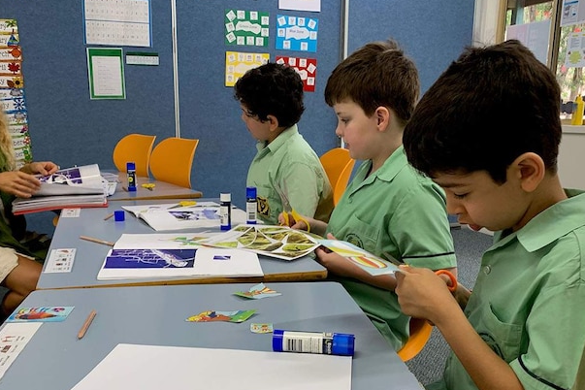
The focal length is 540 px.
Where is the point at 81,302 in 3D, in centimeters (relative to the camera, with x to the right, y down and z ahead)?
(-39, 20, 98)

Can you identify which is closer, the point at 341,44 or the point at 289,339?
the point at 289,339

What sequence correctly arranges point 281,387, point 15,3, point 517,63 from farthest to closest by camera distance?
point 15,3, point 517,63, point 281,387

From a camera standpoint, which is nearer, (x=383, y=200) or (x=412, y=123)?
(x=412, y=123)

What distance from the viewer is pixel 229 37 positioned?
3.98 meters

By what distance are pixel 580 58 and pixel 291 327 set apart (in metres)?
3.48

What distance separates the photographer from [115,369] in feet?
2.35

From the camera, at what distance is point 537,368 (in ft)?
2.30

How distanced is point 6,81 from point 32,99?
0.62 feet

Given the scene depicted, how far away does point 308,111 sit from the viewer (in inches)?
169

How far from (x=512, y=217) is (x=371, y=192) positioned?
0.55 meters

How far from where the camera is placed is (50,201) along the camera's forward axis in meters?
1.95

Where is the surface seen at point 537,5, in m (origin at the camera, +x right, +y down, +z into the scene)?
(1.77, -1.37, 4.14)

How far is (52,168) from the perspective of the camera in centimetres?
238

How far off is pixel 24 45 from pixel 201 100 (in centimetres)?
122

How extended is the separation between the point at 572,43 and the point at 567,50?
7 cm

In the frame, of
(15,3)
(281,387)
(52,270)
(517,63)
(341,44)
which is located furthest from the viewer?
(341,44)

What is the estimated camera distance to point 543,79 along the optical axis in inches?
32.1

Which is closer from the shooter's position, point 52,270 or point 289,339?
point 289,339

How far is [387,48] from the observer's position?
1.54m

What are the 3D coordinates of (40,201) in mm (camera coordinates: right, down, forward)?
(-916, 22, 1922)

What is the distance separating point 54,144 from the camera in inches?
144

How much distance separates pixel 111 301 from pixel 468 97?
27.6 inches
